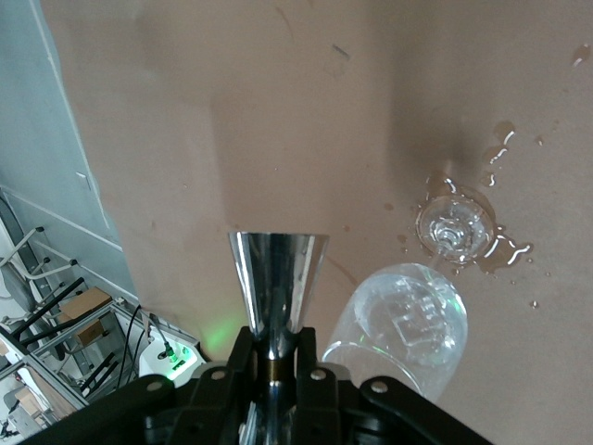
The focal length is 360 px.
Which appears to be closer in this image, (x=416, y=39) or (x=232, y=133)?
(x=416, y=39)

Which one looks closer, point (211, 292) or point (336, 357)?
point (336, 357)

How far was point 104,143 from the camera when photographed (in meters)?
0.61

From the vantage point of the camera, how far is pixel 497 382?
385 millimetres

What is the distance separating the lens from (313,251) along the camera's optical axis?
136 mm

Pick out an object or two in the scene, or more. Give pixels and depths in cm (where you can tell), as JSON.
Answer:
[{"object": "jigger", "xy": [278, 274], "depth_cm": 13.3}, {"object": "glass", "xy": [407, 320]}]

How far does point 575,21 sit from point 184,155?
17.11 inches

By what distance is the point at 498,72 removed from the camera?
261 mm

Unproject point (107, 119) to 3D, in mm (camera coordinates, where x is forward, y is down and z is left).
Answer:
(568, -171, 305)

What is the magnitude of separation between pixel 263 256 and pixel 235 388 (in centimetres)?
4.6

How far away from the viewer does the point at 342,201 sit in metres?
0.39

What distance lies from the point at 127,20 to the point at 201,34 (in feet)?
0.42

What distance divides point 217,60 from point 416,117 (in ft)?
0.76

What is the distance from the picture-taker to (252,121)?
40.8 centimetres

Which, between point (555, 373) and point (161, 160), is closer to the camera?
point (555, 373)

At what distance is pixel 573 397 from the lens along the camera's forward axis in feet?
1.13

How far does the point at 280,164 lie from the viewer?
1.360 feet

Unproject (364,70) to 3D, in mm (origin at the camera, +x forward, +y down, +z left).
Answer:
(314, -137, -57)
